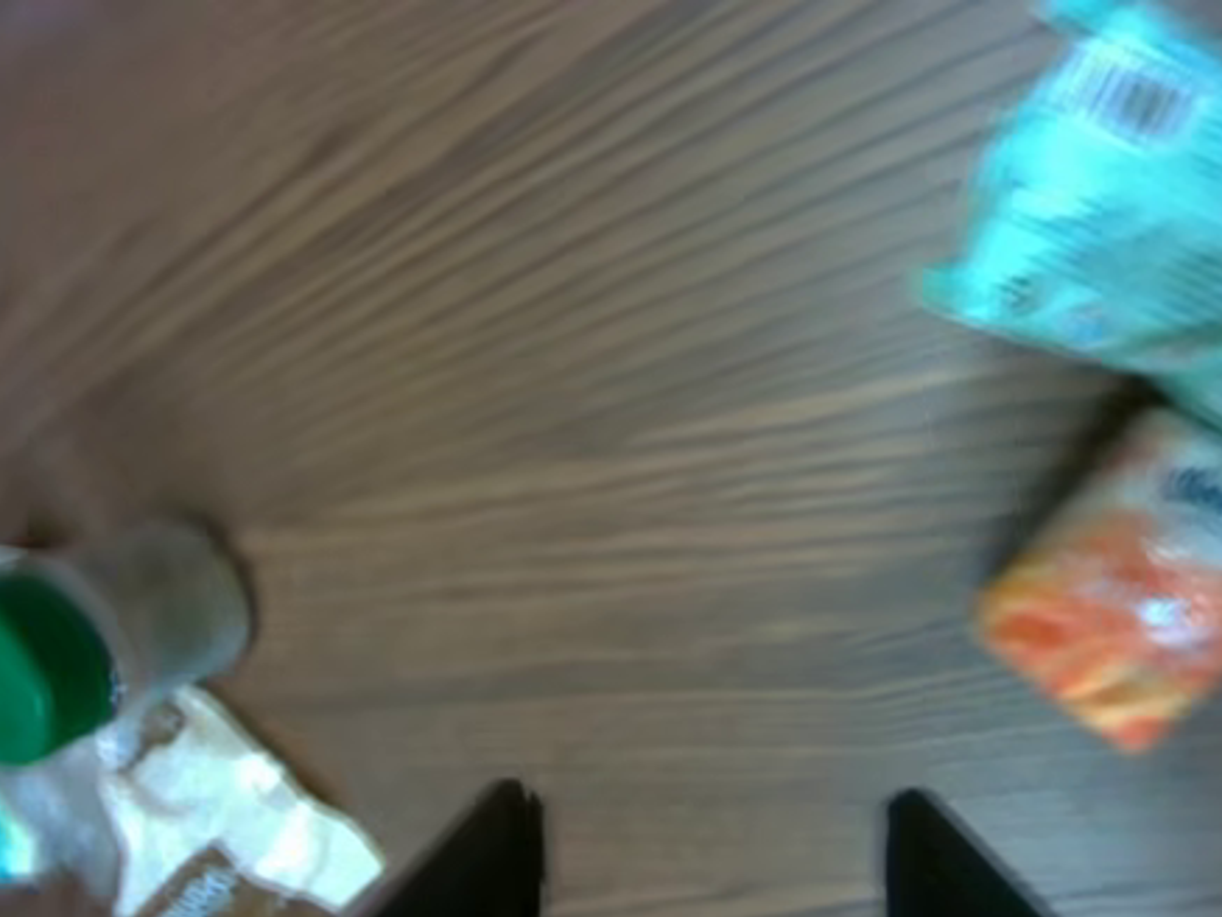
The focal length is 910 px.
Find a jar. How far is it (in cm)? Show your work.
Location: (51, 647)
Edges: (45, 554), (115, 718)
Apparent size = √((115 - 45)² + (718 - 554)²) = 178 px
Actual size ≈ 6.2 cm
Distance = focal length × actual size / apparent size = 910 × 6.2 / 178 = 31.7 cm
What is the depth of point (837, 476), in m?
0.264
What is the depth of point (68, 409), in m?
0.372
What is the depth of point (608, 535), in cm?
29.8
